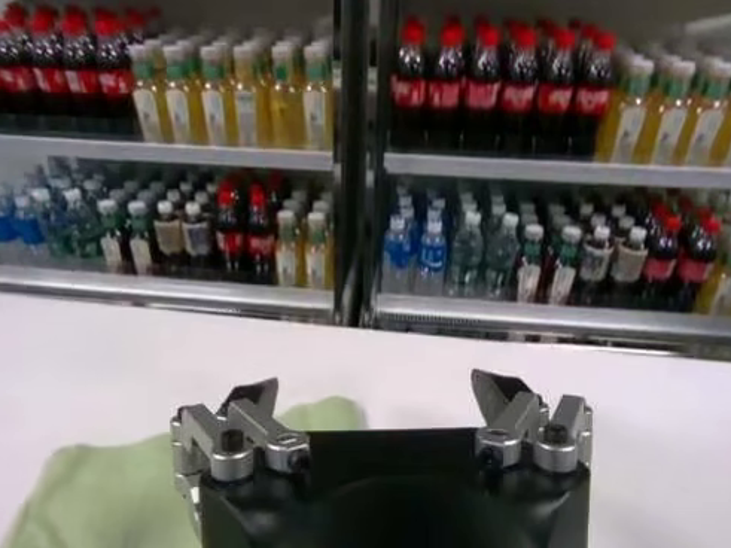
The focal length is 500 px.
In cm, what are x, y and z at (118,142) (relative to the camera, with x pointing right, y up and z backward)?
(-52.8, 28.1, -105.2)

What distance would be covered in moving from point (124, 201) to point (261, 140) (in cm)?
40.0

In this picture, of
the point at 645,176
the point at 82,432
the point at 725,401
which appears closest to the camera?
the point at 82,432

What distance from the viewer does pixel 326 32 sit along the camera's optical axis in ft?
3.829

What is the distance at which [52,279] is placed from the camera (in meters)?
1.189

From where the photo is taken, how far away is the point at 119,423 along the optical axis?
0.284m

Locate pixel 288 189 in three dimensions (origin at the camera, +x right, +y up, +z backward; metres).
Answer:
(-0.194, 0.210, -1.236)

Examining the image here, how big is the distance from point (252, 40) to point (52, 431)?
0.941 meters

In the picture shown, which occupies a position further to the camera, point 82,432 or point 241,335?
point 241,335

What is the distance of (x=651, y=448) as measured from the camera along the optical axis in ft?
0.912

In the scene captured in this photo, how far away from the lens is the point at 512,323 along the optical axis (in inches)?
42.82

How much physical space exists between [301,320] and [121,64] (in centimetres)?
66.2

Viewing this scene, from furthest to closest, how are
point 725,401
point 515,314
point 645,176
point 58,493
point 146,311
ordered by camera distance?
1. point 515,314
2. point 645,176
3. point 146,311
4. point 725,401
5. point 58,493

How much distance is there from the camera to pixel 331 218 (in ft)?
3.725

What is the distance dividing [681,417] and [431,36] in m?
1.002

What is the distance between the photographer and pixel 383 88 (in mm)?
965

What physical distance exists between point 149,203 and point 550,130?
91.1 centimetres

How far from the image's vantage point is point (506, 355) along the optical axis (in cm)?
34.7

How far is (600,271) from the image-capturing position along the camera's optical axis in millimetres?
1066

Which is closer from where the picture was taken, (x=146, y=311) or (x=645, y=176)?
(x=146, y=311)

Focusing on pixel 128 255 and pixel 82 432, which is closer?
pixel 82 432

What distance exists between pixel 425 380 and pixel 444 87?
0.781 m

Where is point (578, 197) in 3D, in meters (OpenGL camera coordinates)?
(0.523, 0.188, -1.210)
